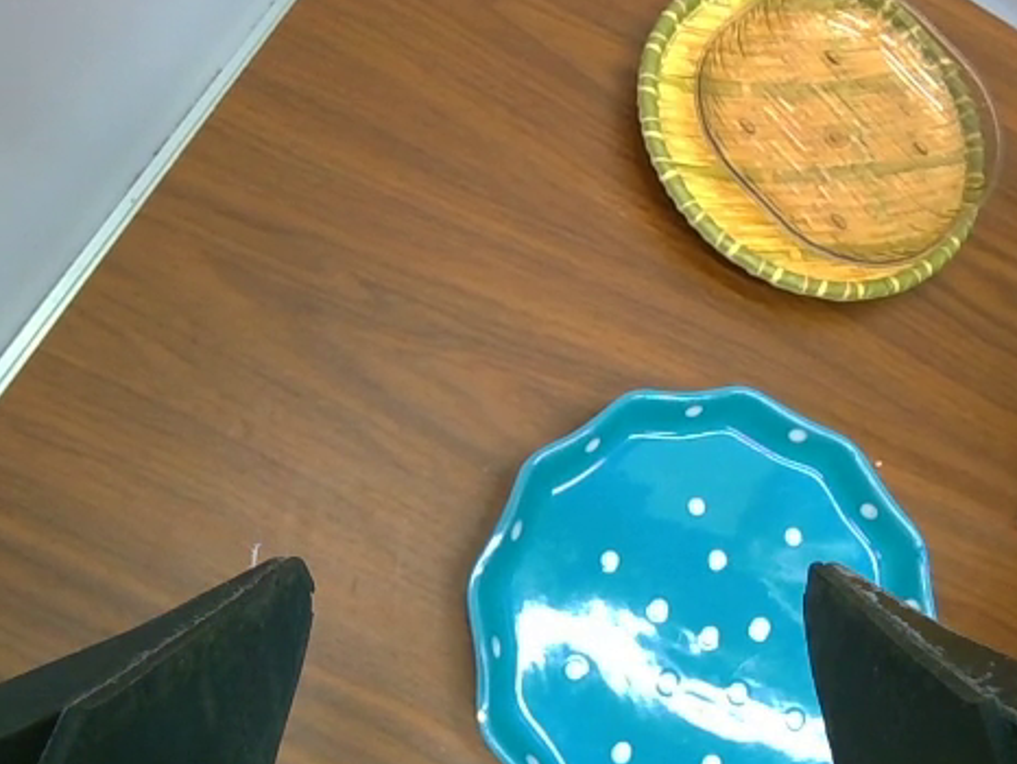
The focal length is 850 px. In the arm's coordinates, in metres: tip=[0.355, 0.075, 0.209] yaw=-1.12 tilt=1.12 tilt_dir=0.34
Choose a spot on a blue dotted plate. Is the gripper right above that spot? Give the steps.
Blue dotted plate: pixel (644, 675)
Where the gripper would land: (473, 628)
Error right in the picture ≈ 0.070 m
Error up in the picture ≈ -0.017 m
Picture right, in the arm's axes = (cos(yaw), sin(yaw)) = (cos(-1.12), sin(-1.12)) = (0.436, -0.900)
Picture up, in the arm's axes = (-sin(yaw), cos(yaw)) = (0.900, 0.436)
Move = error right * picture right + error up * picture up = 0.070 * (0.436, -0.900) + (-0.017) * (0.900, 0.436) = (0.015, -0.070) m
New position = tip + move = (0.355, 0.075) + (0.015, -0.070) = (0.370, 0.005) m
Length of the move = sqrt(0.015^2 + (-0.070)^2) = 0.072 m
Lined up (within 0.02 m)? 0.072 >= 0.02, so no
